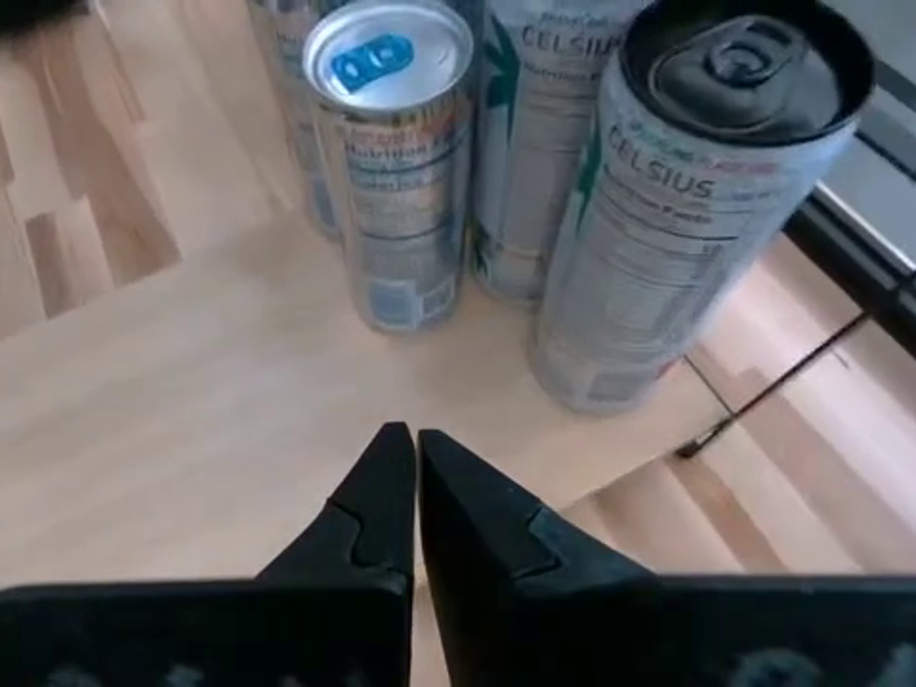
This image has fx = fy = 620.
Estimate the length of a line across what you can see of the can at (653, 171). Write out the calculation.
Physical size ≈ 5.7 cm
Edges: (594, 126), (759, 253)
Size in pixels = √((759 − 594)² + (253 − 126)²) = 208 px
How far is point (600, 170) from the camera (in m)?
0.165
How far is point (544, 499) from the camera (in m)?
0.254
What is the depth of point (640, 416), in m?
0.266
